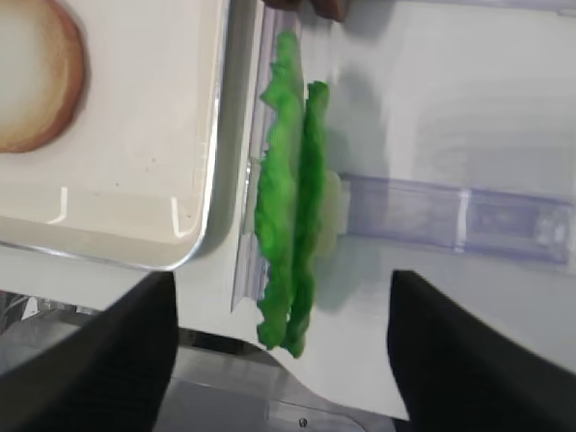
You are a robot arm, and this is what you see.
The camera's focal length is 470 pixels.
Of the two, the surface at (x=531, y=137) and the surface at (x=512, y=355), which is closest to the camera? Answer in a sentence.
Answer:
I'd say the surface at (x=512, y=355).
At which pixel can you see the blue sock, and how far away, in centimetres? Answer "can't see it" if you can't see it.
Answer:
can't see it
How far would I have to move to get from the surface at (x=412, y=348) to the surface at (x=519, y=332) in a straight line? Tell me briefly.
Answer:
Somewhere around 18.2 centimeters.
